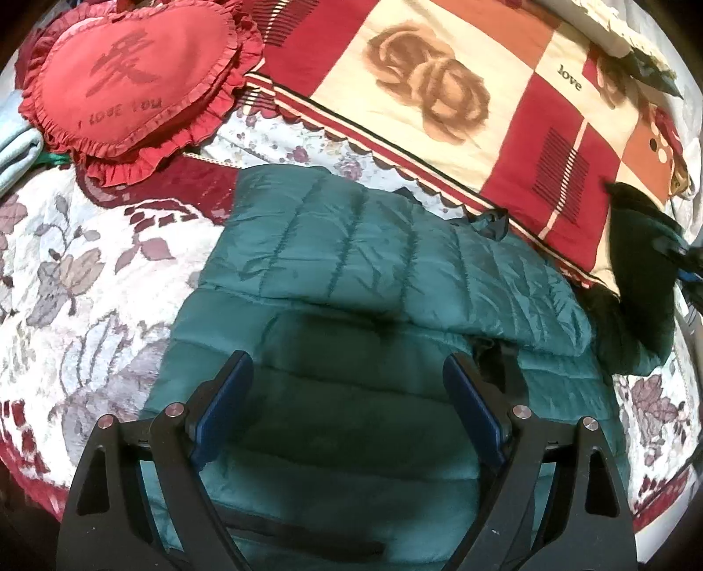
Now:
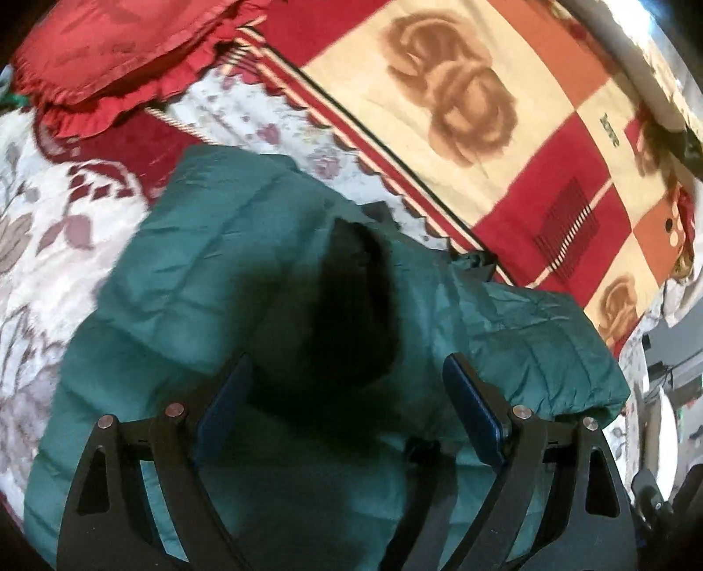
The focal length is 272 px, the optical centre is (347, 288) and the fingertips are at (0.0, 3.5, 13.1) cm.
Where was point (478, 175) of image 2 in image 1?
[472, 148]
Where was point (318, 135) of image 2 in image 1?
[338, 147]
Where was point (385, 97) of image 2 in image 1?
[382, 105]
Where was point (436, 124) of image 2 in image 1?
[426, 116]
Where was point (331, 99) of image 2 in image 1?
[340, 116]
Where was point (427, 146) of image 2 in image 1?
[425, 136]
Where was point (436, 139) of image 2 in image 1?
[431, 128]
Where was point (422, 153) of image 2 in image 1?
[423, 142]
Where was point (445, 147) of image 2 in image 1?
[439, 133]
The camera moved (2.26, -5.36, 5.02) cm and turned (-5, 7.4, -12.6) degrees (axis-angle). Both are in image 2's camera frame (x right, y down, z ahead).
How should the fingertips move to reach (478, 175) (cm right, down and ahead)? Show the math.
Match in image 1: (472, 148)
Lens distortion: too large to triangulate
Estimated depth ≈ 26.9 cm
Right of the camera ≈ 15.1 cm
Down from the camera ≈ -13.0 cm
Offset = (right, down, depth) − fingertips = (15.1, -13.0, 26.9) − (0.0, 3.5, 13.1) = (15.1, -16.5, 13.8) cm
Between the fingers? no
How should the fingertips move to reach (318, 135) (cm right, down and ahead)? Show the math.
Match in image 1: (338, 147)
Lens distortion: large, but it mostly cancels out here
With the camera's turn undone = (338, 147) rotated by (5, -7.4, 12.6) degrees = (337, 112)
Disparity in y = 112 − 135 = -23 px
Pixels from centre = 112 − 288 = -176 px
Depth = (focal length × move down − pixels from centre × move ahead) ÷ disparity = (272 × (-5.36) − (-176) × 5.02) ÷ (-23) = (-1457.92 − (-883.52)) ÷ (-23) = -574.4 ÷ (-23) = 25.0 cm
Right of the camera ≈ -3.0 cm
Down from the camera ≈ -15.8 cm
Offset = (right, down, depth) − fingertips = (-3.0, -15.8, 25.0) − (0.0, 3.5, 13.1) = (-3.0, -19.3, 11.9) cm
Between the fingers? no
